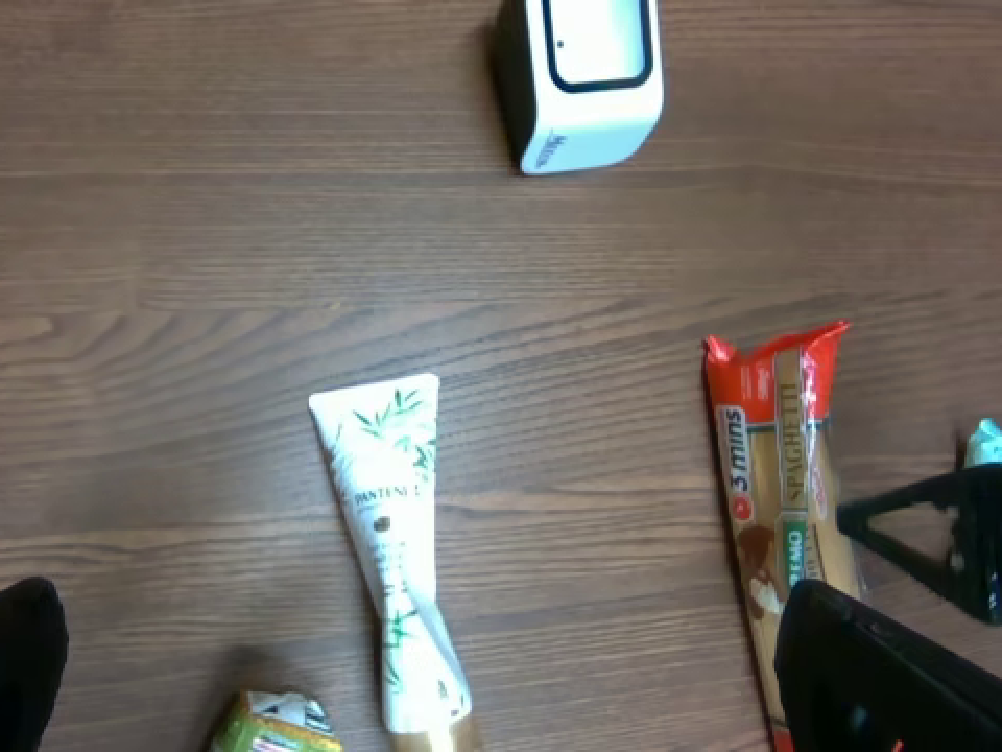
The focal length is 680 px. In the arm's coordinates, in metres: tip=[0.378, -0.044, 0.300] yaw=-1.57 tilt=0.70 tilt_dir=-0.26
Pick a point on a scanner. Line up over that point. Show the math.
Scanner: at (579, 78)
Spot straight below the gripper: (293, 550)
Gap right in the picture ~ 0.156 m
Gap up in the picture ~ 0.283 m
Picture right, in the arm's axes = (cos(yaw), sin(yaw)) = (cos(-1.57), sin(-1.57)) = (0.001, -1.000)
Picture up, in the arm's axes = (-sin(yaw), cos(yaw)) = (1.000, 0.001)
Move = gap right * picture right + gap up * picture up = 0.156 * (0.001, -1.000) + 0.283 * (1.000, 0.001) = (0.283, -0.156) m
Goal = tip + move = (0.378, -0.044) + (0.283, -0.156) = (0.661, -0.200) m
Distance to move = sqrt(0.283**2 + (-0.156)**2) = 0.323 m
Lined up to begin with (within 0.02 m)? 0.323 >= 0.02, so no
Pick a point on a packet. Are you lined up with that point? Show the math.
Packet: at (775, 502)
Spot straight below the gripper: (293, 550)
Gap right in the picture ~ 0.289 m
Gap up in the picture ~ 0.030 m
Picture right, in the arm's axes = (cos(yaw), sin(yaw)) = (cos(-1.57), sin(-1.57)) = (0.001, -1.000)
Picture up, in the arm's axes = (-sin(yaw), cos(yaw)) = (1.000, 0.001)
Move = gap right * picture right + gap up * picture up = 0.289 * (0.001, -1.000) + 0.030 * (1.000, 0.001) = (0.030, -0.289) m
Goal = tip + move = (0.378, -0.044) + (0.030, -0.289) = (0.408, -0.333) m
Distance to move = sqrt(0.030**2 + (-0.289)**2) = 0.291 m
Lined up (within 0.02 m)? 0.291 >= 0.02, so no
